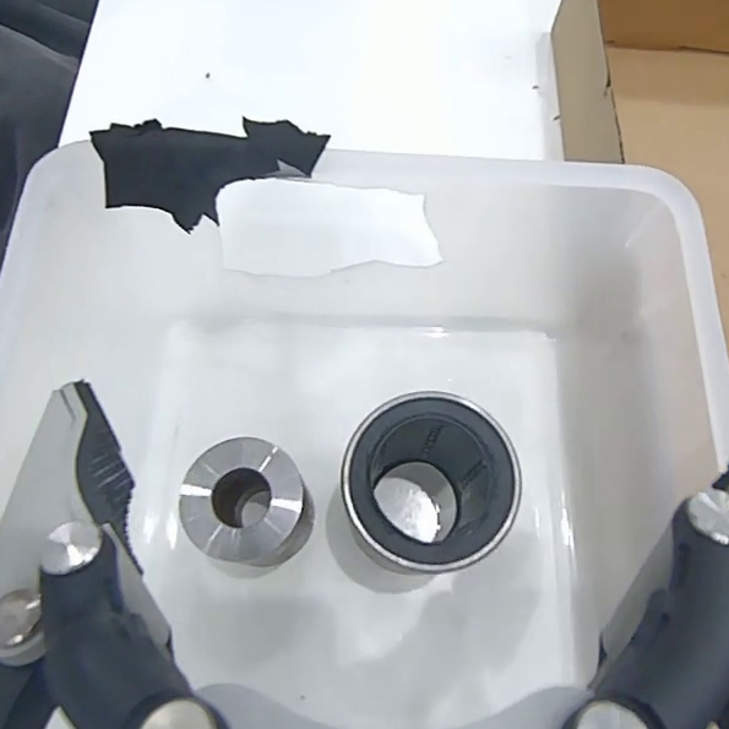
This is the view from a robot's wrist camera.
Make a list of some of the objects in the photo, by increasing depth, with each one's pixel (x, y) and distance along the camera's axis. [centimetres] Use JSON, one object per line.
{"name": "black metal ring", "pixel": [449, 433], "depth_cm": 18.2}
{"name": "silver metal cylinder", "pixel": [244, 501], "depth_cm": 18.9}

